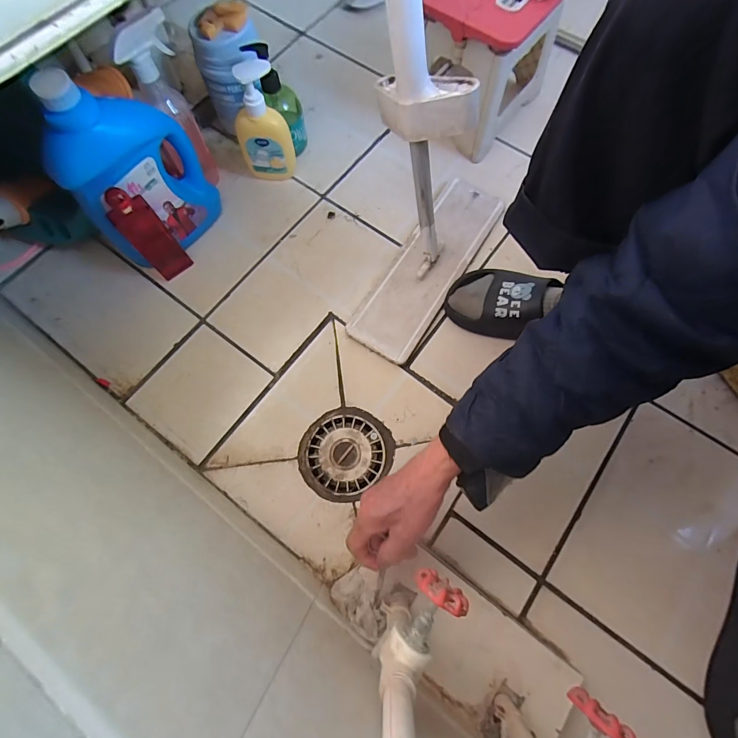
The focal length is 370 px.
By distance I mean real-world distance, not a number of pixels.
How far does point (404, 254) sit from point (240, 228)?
0.283 metres

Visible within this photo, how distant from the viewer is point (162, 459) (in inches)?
18.18

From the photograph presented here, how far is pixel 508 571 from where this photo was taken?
0.490 meters

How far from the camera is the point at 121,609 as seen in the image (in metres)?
0.195

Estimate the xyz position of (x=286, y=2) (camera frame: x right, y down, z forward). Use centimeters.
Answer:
(-21.4, -95.9, 97.1)

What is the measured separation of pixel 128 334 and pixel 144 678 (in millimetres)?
534

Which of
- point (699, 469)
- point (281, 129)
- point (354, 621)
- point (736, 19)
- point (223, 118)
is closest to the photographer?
point (736, 19)

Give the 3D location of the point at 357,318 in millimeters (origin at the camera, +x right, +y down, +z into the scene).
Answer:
(-18, -79, 579)

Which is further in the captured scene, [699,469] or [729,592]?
[699,469]

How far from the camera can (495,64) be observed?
1.788 feet

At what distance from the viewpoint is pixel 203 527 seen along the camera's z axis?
0.378 metres

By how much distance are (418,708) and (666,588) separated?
0.346 meters

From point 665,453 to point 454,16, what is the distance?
26.89 inches

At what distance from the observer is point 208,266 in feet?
2.020

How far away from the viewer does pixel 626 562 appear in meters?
0.480

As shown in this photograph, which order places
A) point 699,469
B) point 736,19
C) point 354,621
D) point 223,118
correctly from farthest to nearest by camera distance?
point 223,118, point 699,469, point 354,621, point 736,19

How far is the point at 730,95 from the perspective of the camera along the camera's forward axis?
200 millimetres

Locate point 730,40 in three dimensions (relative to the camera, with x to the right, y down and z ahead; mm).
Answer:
(179, -162, 183)

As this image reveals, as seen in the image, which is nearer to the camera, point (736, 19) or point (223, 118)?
point (736, 19)

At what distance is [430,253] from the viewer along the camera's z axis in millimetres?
579

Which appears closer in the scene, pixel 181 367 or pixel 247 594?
pixel 247 594

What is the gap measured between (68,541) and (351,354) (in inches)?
16.02

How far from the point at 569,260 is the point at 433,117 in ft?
0.701
